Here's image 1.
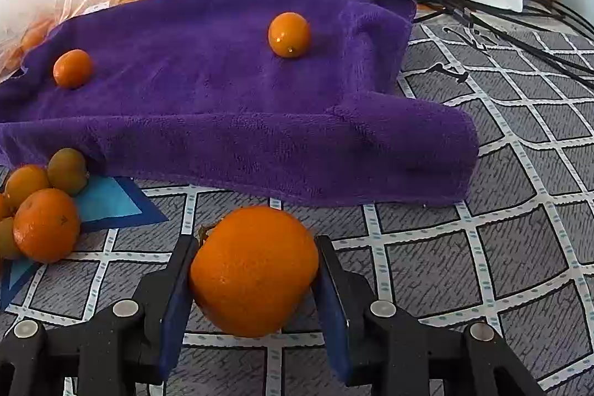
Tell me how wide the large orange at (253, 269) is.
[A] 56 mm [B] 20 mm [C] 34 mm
[C] 34 mm

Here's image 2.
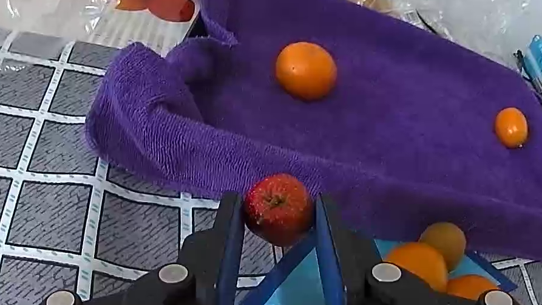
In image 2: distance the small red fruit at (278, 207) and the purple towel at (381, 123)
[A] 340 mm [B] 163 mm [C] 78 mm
[B] 163 mm

